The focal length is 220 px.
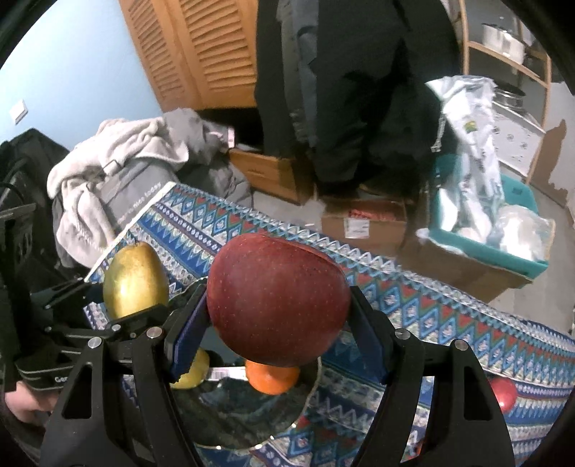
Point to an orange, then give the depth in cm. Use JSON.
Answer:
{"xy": [272, 379], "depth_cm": 20.2}

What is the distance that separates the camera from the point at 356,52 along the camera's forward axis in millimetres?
278

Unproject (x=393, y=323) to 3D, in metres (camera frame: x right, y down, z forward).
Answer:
(0.142, 0.112, 0.230)

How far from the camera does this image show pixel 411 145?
0.408m

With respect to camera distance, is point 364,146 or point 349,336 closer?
point 349,336

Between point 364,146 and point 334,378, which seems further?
point 364,146

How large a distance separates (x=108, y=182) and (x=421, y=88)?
28.52 inches

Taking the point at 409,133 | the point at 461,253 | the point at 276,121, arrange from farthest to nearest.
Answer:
the point at 276,121
the point at 409,133
the point at 461,253

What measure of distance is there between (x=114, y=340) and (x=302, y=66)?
1.688ft

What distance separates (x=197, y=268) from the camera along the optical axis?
38.4 cm

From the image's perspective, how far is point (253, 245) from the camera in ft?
0.319

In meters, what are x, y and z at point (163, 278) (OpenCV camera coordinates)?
(-0.092, 0.037, 0.160)

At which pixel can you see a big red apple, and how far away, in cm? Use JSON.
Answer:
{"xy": [277, 298], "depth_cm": 8.6}

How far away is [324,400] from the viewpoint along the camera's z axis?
0.644 feet

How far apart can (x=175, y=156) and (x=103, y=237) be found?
30.9cm

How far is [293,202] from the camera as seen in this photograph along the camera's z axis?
2.960ft

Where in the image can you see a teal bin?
(503,248)

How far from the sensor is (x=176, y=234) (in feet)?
1.428

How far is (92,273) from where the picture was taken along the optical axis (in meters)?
0.397

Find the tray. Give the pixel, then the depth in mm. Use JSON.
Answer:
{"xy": [252, 420], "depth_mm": 205}

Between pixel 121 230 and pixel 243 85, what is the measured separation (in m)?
0.558
